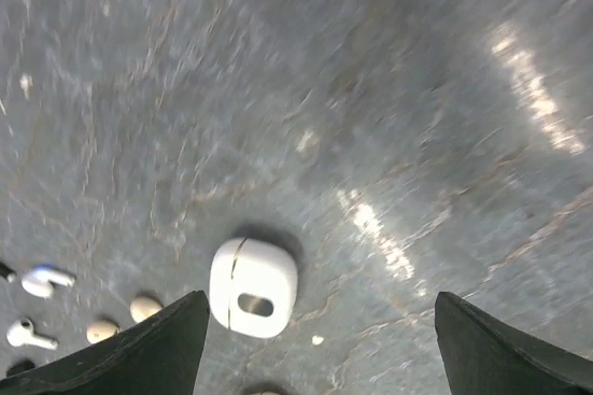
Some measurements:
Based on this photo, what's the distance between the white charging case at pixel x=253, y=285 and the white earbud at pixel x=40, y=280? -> 6.1 in.
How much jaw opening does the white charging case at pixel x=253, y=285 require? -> 1.7 in.
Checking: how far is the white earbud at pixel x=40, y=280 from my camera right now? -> 10.3 in.
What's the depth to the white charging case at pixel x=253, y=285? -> 8.1 in.
